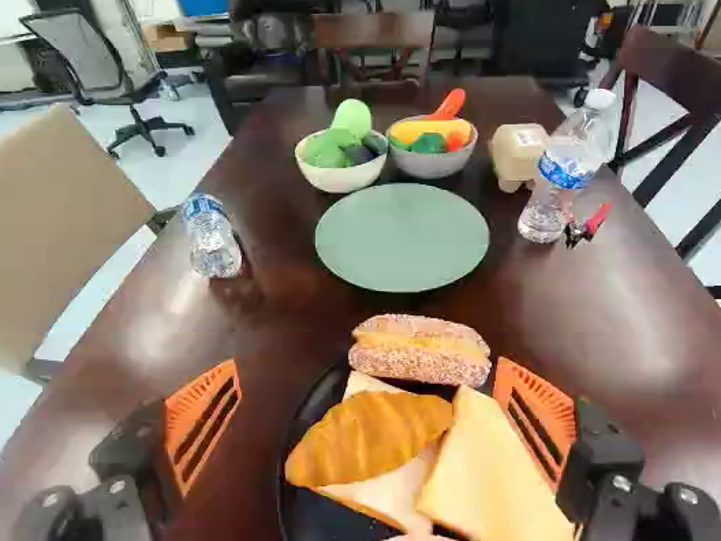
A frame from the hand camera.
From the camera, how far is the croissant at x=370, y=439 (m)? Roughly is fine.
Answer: Roughly 0.23 m.
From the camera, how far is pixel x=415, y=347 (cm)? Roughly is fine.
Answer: Roughly 29 cm from the viewpoint.
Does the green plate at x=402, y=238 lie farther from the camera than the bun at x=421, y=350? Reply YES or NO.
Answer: YES
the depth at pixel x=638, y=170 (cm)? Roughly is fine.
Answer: It's roughly 186 cm from the lens.
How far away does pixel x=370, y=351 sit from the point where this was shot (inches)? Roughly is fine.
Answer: It's about 12 in away.
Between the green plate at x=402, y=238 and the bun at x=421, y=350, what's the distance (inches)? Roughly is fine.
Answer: Looks like 9 in.
